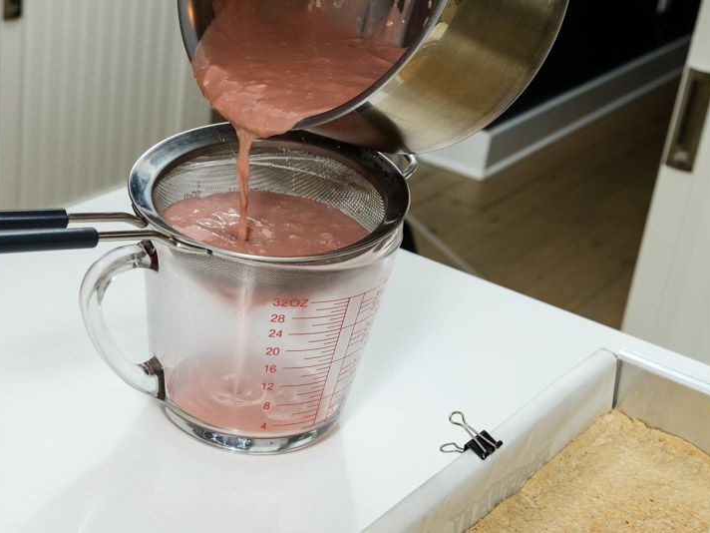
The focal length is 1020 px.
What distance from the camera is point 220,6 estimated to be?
925 millimetres

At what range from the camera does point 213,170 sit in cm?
92

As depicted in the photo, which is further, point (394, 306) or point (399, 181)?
point (394, 306)

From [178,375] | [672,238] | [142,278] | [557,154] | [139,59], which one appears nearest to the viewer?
[178,375]

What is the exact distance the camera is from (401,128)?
84cm

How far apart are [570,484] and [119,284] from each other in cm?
50

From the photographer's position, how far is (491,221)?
3.04 m

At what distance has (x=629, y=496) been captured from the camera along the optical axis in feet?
2.89

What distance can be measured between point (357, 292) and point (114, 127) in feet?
5.41

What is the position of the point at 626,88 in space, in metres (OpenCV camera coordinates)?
(1.06, -0.69, 3.95)

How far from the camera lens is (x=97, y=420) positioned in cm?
86

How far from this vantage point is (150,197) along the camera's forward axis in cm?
81

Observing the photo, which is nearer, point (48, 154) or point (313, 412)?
point (313, 412)

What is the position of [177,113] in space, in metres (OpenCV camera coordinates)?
(-0.44, -0.37, 2.49)

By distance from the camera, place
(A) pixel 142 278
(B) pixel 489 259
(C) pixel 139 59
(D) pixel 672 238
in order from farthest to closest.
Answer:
(B) pixel 489 259 > (C) pixel 139 59 > (D) pixel 672 238 > (A) pixel 142 278

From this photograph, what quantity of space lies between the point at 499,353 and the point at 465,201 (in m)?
2.14

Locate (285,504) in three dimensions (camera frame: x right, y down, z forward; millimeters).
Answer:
(-54, 186, 796)

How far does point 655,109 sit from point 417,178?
1.27m

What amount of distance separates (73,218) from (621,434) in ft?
1.77

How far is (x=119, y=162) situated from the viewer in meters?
2.40

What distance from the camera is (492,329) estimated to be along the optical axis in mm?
1069

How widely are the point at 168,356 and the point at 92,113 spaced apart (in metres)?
1.54

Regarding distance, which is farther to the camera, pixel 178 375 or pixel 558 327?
pixel 558 327
